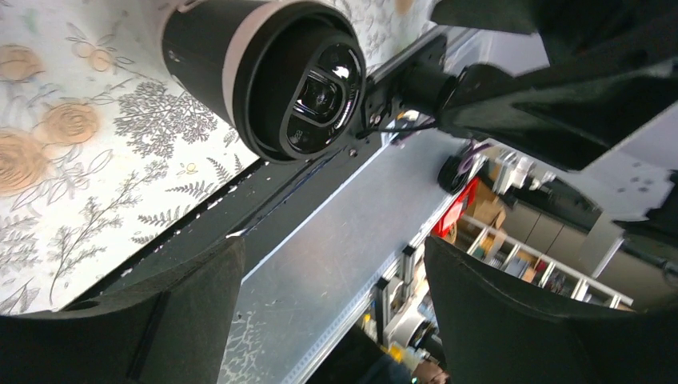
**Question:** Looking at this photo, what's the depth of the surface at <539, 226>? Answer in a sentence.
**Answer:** In this image, the depth of the surface at <539, 226> is roughly 417 cm.

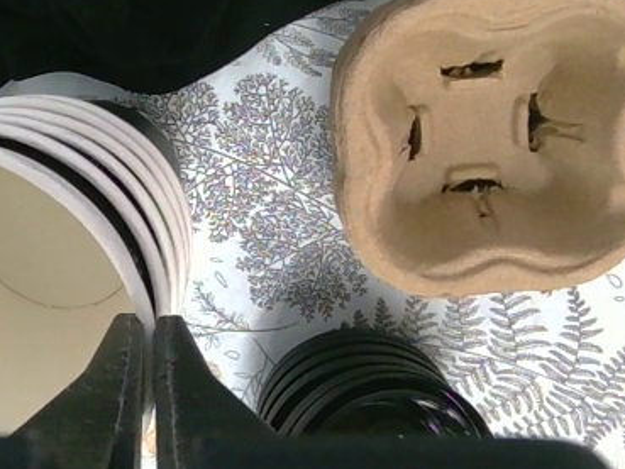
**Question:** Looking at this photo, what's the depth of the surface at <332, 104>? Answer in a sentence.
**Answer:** In this image, the depth of the surface at <332, 104> is roughly 26 cm.

